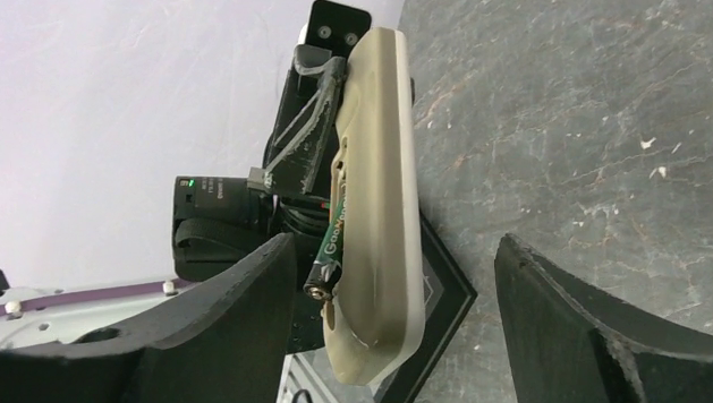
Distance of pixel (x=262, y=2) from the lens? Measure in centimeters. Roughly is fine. roughly 78 centimeters
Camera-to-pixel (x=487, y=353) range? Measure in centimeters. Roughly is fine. roughly 42 centimeters
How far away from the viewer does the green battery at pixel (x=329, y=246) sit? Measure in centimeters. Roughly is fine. roughly 16 centimeters
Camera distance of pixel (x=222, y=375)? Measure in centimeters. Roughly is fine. roughly 9 centimeters
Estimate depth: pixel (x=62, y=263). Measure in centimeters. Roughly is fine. roughly 71 centimeters
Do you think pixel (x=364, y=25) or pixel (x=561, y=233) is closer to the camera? pixel (x=364, y=25)
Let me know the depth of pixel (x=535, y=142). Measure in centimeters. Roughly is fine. roughly 43 centimeters
